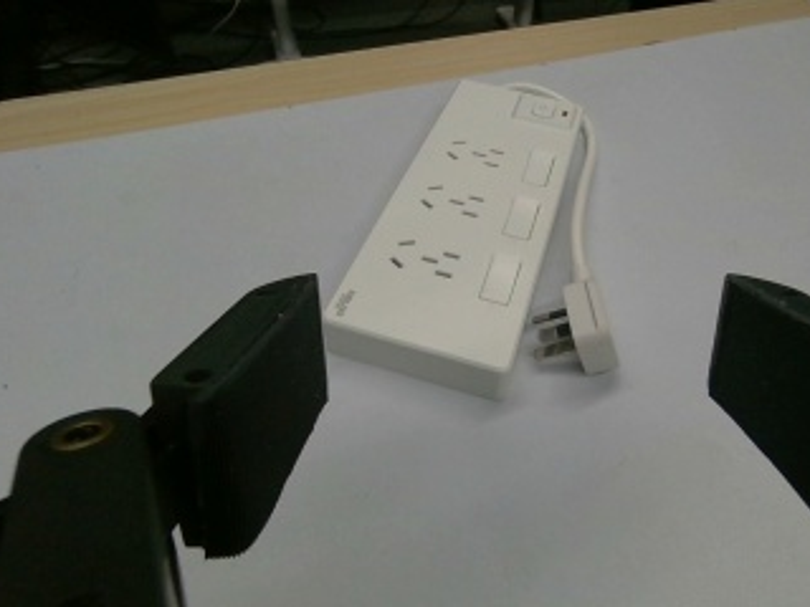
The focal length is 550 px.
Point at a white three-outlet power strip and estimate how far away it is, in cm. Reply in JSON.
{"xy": [454, 239], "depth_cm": 27.6}
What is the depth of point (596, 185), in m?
0.342
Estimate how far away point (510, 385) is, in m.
0.245
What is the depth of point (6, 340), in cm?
24.7
